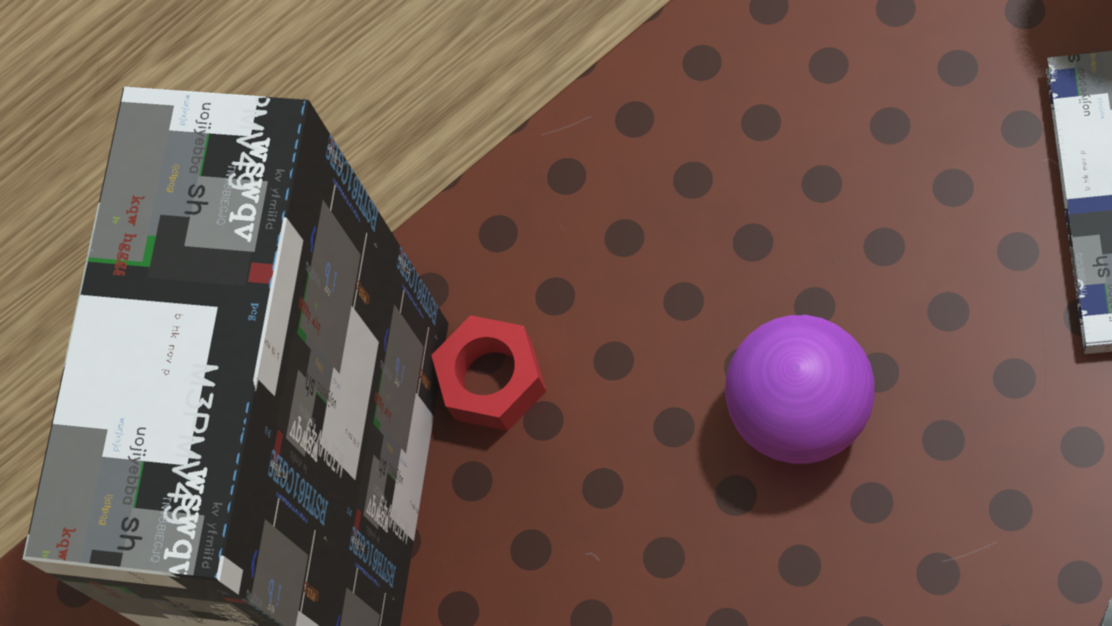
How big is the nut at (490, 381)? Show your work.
Physical size ≈ 4.8 cm
Edges: (471, 315), (505, 429)
Size in pixels = √((505 − 471)² + (429 − 315)²) = 119 px
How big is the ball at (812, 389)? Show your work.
Physical size ≈ 5.5 cm
Edges: (725, 389), (874, 389)
Size in pixels = 874 − 725 = 149 px
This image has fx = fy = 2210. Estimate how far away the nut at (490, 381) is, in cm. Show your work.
Depth = focal length × physical size ÷ size in pixels = 2210 × 4.8 ÷ 119 = 89.1 cm
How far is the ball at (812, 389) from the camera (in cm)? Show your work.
Depth = focal length × physical size ÷ size in pixels = 2210 × 5.5 ÷ 149 = 81.6 cm
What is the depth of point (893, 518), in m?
0.852
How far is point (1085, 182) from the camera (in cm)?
87.1
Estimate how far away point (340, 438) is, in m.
0.761
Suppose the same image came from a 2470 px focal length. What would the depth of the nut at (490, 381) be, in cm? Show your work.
Depth = focal length × physical size ÷ size in pixels = 2470 × 4.8 ÷ 119 = 99.6 cm
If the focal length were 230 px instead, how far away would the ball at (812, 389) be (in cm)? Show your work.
Depth = focal length × physical size ÷ size in pixels = 230 × 5.5 ÷ 149 = 8.5 cm
